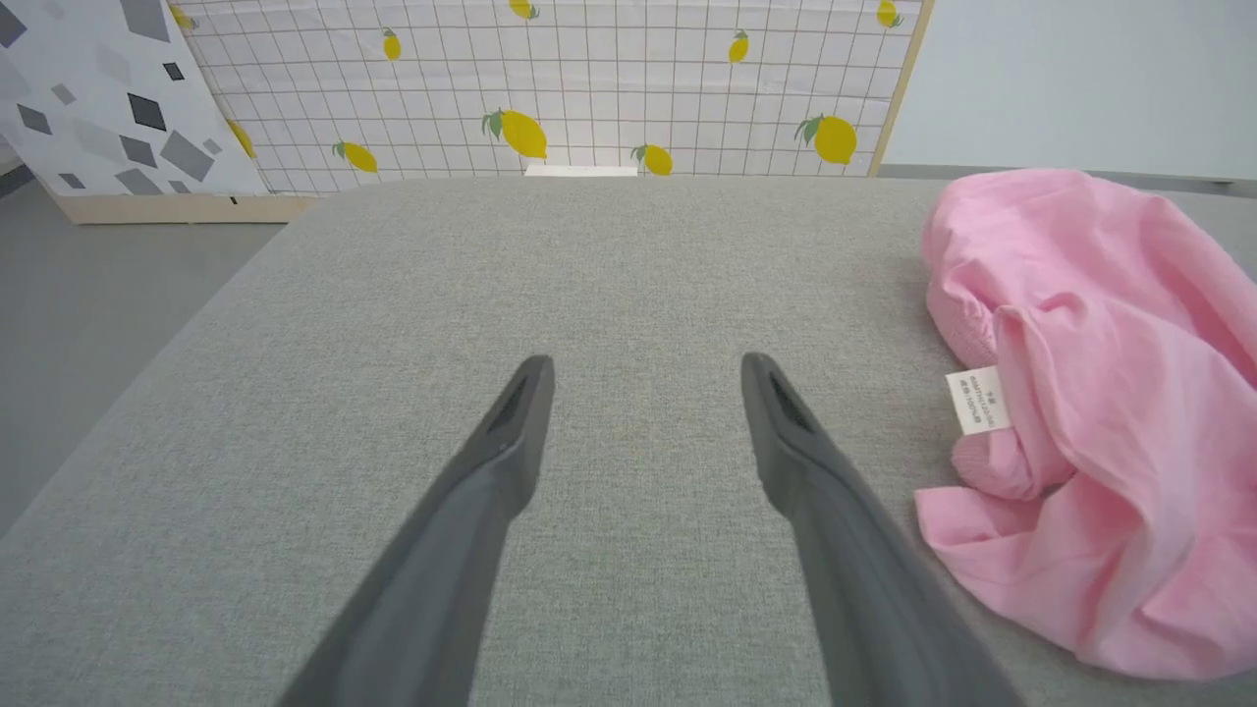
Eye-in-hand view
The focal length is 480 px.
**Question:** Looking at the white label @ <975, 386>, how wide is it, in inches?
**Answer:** about 0.8 in

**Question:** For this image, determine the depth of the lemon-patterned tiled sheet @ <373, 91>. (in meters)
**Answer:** about 0.853 m

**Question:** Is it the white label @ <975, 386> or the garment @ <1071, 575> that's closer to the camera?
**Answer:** the garment

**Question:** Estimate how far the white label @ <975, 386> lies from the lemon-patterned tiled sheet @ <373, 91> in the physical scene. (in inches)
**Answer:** about 39.5 in

